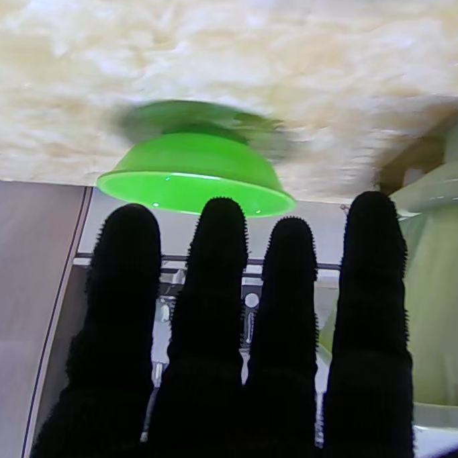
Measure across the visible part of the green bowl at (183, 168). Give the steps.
Physical size: about 12.8 cm
Edge pixels: (115, 168), (277, 177)
Size in pixels = sqrt((277 - 115)^2 + (177 - 168)^2) = 162 px
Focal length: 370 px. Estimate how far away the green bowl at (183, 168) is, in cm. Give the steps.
Depth = focal length * physical size / size in pixels = 370 * 12.8 / 162 = 29.2 cm
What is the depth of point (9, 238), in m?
0.572
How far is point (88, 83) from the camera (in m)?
0.253
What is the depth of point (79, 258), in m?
0.550
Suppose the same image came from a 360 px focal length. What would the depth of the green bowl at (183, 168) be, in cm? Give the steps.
Depth = focal length * physical size / size in pixels = 360 * 12.8 / 162 = 28.4 cm
